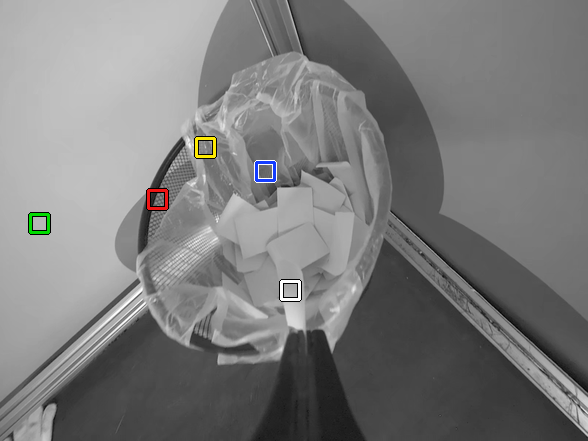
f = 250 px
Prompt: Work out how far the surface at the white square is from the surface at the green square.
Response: 39.0 centimeters.

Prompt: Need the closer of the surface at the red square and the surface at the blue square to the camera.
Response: The surface at the red square.

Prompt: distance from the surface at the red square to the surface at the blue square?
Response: 14.1 centimeters.

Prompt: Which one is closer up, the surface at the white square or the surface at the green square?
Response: The surface at the white square.

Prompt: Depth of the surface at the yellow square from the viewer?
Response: 27.5 centimeters.

